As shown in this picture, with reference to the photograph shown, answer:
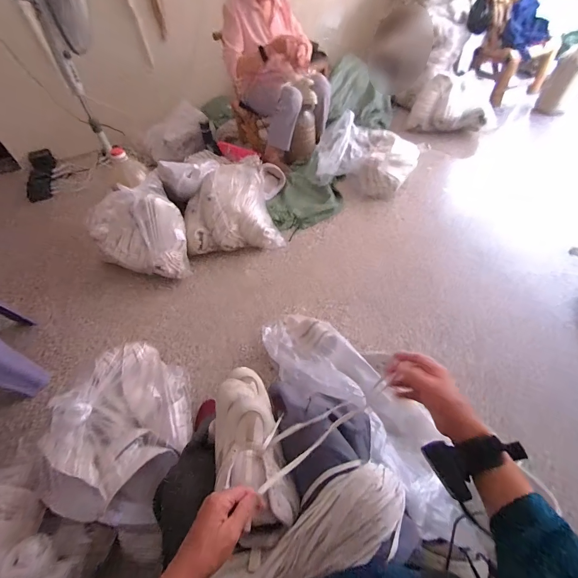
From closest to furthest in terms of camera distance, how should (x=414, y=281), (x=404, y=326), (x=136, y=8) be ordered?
(x=404, y=326) < (x=414, y=281) < (x=136, y=8)

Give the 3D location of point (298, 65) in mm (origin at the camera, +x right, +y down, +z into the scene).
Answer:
(49, -1116, 1528)

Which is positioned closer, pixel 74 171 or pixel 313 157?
pixel 313 157

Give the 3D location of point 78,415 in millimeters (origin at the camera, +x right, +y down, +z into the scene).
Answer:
(-506, 304, 738)

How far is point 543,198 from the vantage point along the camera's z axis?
1.786 m

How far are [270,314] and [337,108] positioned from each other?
1608 millimetres

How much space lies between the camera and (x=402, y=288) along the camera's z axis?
1251 millimetres

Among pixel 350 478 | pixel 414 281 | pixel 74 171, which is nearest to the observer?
pixel 350 478

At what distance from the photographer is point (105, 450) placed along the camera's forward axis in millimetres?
737

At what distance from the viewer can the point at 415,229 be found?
1466 mm

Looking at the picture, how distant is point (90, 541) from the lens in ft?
2.246

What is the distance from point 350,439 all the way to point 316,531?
169 mm

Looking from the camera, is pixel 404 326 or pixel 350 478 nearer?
pixel 350 478

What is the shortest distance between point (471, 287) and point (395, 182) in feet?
2.147

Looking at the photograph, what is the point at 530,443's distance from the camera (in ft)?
2.858

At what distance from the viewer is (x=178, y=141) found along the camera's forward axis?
6.116ft

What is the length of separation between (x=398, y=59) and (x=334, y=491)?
8.590ft

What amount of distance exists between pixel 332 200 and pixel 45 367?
144.8 centimetres

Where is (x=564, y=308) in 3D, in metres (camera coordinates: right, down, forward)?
(1.031, 0.072, 1.148)

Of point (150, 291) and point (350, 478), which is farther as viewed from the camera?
point (150, 291)

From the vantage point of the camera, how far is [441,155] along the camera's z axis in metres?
1.807

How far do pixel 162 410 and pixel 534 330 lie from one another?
127.7cm

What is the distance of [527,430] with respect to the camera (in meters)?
0.887
